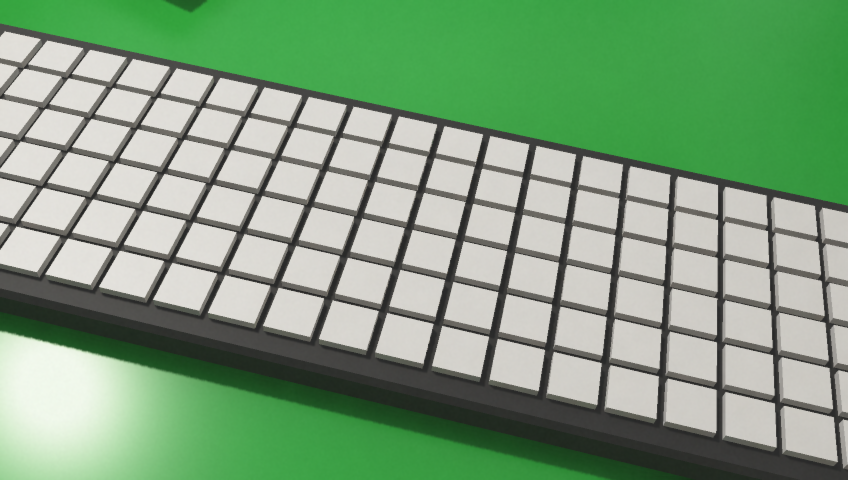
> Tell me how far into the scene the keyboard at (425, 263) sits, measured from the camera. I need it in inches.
12.2
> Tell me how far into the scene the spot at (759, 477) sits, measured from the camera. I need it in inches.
10.8
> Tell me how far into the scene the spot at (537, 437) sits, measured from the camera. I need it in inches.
11.2
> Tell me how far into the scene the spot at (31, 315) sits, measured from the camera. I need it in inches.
11.7
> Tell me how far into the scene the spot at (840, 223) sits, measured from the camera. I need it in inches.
13.3
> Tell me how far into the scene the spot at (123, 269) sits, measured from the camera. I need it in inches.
11.7
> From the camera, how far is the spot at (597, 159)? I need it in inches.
13.8
